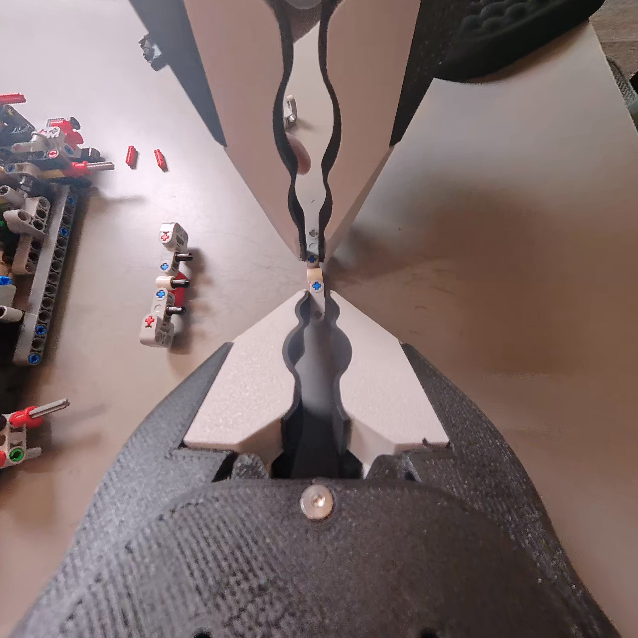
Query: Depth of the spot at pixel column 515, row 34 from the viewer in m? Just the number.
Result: 0.188
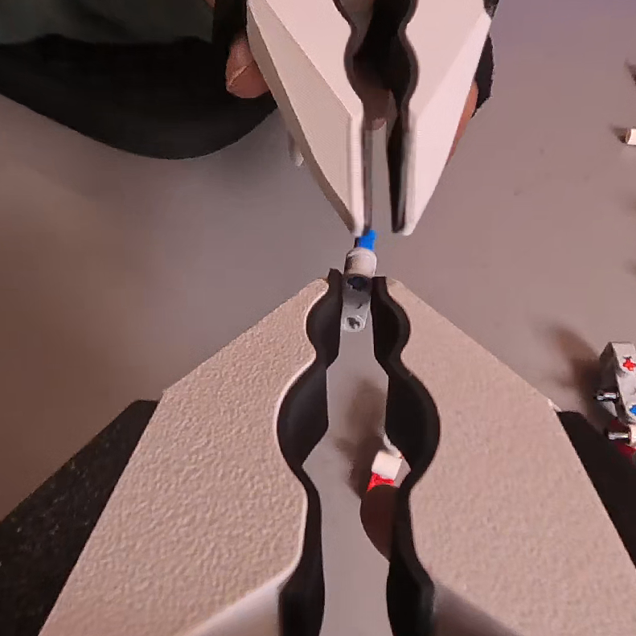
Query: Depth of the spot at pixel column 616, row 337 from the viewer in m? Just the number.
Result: 0.255
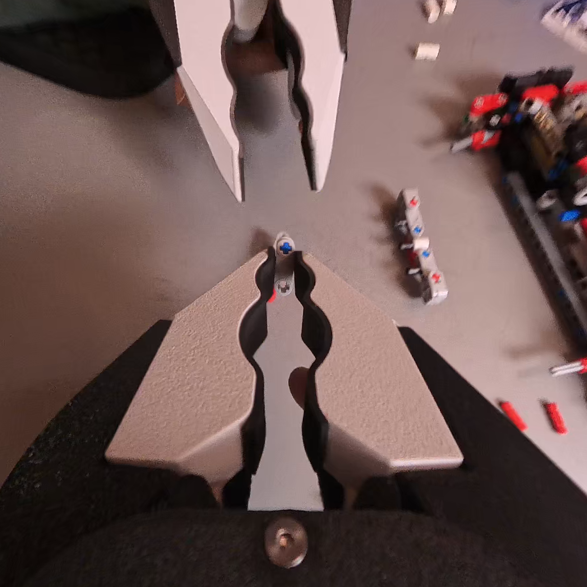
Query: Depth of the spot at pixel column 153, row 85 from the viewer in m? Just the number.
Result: 0.266
